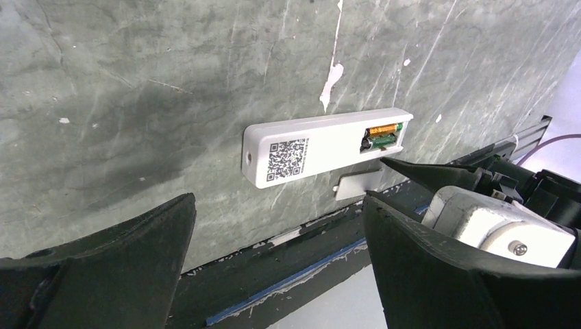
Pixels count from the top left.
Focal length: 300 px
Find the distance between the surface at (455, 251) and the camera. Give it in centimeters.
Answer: Estimated at 7.8 cm.
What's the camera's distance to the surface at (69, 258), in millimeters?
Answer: Somewhere near 69 mm.
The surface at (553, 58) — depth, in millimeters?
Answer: Its depth is about 455 mm.
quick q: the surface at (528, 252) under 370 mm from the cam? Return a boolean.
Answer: true
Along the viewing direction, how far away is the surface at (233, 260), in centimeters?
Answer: Approximately 22.6 cm.
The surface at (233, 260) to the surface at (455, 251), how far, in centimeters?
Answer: Close to 17.9 cm.
